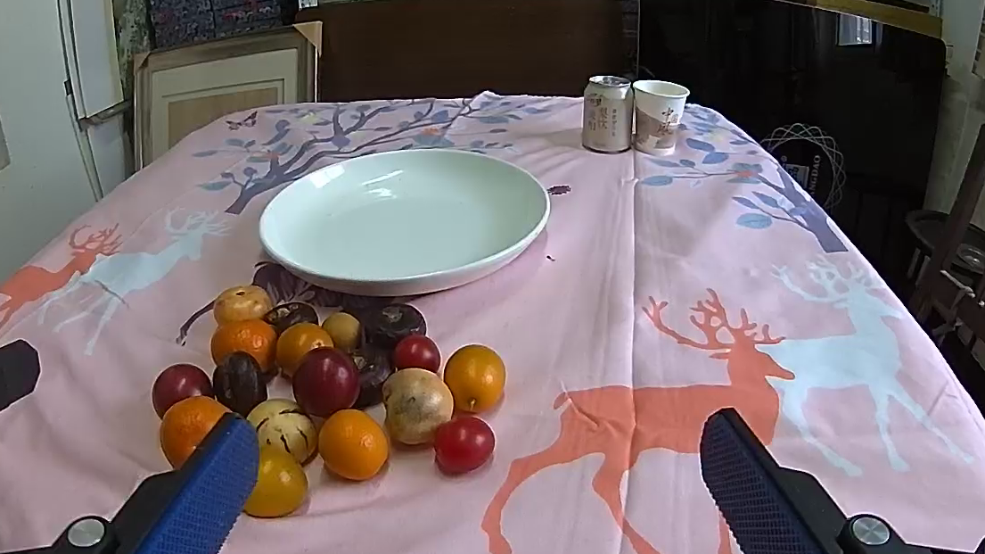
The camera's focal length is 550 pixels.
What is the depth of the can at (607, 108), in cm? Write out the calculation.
Actual size: about 9.7 cm
Opposite edges: (607, 76), (607, 152)
Apparent size = 152 - 76 = 76 px
Depth = focal length * actual size / apparent size = 550 * 9.7 / 76 = 70.2 cm
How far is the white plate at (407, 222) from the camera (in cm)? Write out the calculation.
Actual size: about 25.1 cm
Opposite edges: (259, 227), (546, 218)
Apparent size = sqrt((546 - 259)^2 + (227 - 218)^2) = 287 px
Depth = focal length * actual size / apparent size = 550 * 25.1 / 287 = 48.1 cm
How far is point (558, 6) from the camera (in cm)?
132.0
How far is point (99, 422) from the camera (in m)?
0.287
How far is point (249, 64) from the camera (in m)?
1.395
